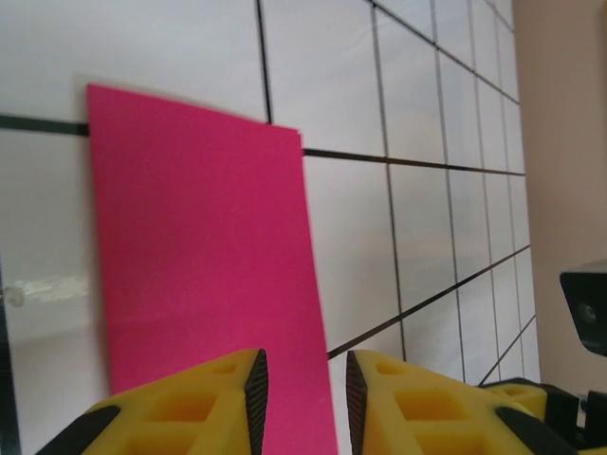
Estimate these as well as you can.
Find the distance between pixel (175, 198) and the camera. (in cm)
13 cm
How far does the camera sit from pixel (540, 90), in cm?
56 cm
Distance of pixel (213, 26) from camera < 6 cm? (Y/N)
N
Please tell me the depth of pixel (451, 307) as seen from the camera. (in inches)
12 in
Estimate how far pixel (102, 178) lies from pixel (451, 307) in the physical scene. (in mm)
275 mm
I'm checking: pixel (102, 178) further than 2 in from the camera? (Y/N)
Y
